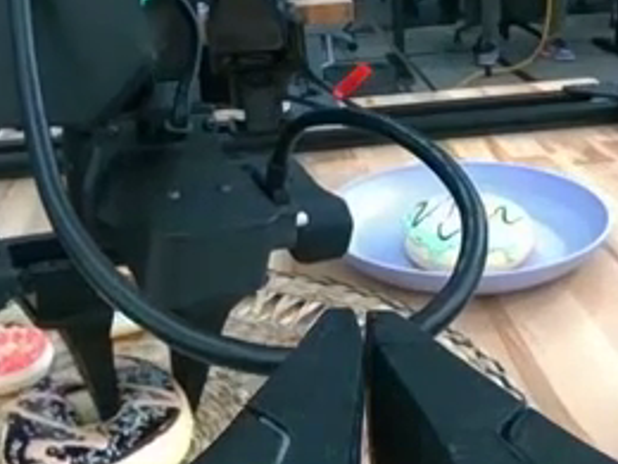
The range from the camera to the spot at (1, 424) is 0.381 m.
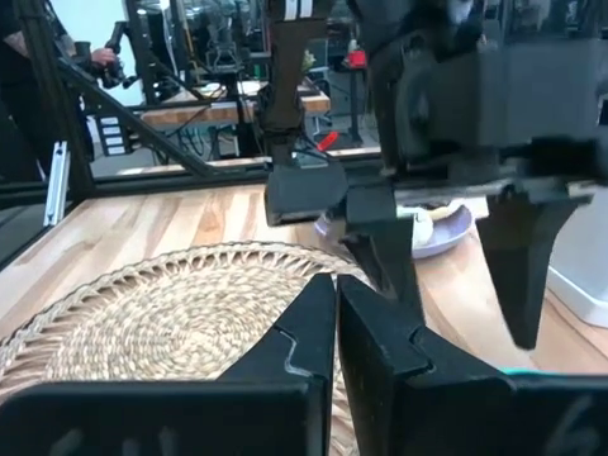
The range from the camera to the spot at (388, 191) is 0.183 m.
